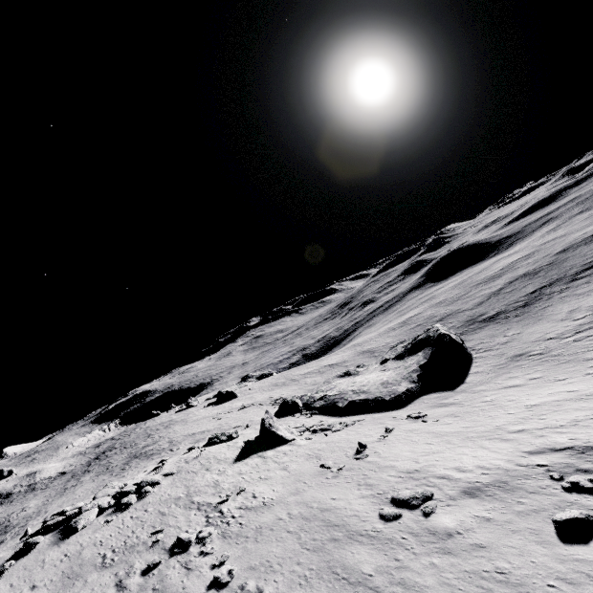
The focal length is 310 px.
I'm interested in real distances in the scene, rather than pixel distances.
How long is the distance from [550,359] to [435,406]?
12.9m

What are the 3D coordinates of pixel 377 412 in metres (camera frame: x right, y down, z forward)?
(8.89, 12.89, 33.33)

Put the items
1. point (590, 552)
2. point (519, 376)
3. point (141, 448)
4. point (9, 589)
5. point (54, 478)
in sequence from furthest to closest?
point (54, 478) → point (141, 448) → point (519, 376) → point (9, 589) → point (590, 552)

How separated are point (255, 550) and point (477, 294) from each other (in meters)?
77.3

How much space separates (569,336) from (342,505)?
112ft

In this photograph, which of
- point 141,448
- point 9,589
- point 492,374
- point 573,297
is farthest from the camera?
point 141,448

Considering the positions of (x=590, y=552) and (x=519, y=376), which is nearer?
(x=590, y=552)

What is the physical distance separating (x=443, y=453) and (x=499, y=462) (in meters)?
3.21

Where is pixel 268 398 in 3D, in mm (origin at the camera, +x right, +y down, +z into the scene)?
(-5442, 20057, 59236)

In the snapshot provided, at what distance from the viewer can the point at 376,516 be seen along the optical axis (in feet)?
48.0

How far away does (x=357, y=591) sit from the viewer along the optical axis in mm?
10869

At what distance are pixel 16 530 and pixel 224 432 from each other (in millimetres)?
28084

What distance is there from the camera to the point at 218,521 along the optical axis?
684 inches

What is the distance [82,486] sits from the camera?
138 feet

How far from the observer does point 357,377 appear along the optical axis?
165 feet

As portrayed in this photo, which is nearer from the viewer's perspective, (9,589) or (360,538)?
(360,538)

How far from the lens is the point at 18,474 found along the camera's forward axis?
239 ft

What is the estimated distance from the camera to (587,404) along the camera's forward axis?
19416 mm

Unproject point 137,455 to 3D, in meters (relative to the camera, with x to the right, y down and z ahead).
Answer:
(-23.63, 23.86, 45.31)

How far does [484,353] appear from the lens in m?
42.8

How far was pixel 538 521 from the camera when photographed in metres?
11.9

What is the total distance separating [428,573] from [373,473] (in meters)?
7.81

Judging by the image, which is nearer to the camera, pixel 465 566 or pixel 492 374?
pixel 465 566
